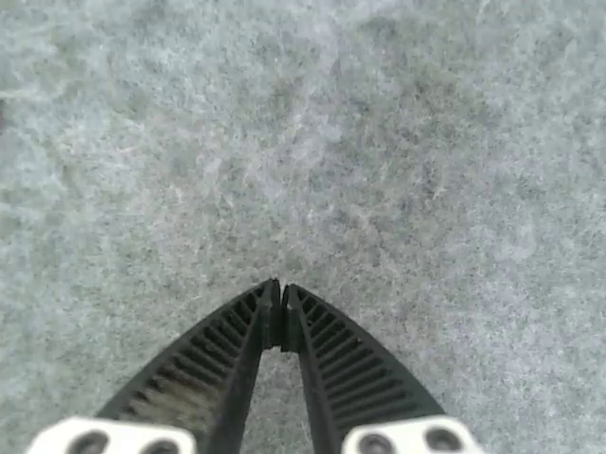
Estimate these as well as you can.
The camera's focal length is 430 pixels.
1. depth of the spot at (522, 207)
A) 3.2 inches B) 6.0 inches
B
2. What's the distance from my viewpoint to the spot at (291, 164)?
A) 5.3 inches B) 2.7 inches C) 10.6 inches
A
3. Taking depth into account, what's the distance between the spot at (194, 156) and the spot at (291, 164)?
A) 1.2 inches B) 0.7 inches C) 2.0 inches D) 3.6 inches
A
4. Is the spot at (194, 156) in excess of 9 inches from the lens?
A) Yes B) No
B
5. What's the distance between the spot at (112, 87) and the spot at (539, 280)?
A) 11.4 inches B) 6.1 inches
B
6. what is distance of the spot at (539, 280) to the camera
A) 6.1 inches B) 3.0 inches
A
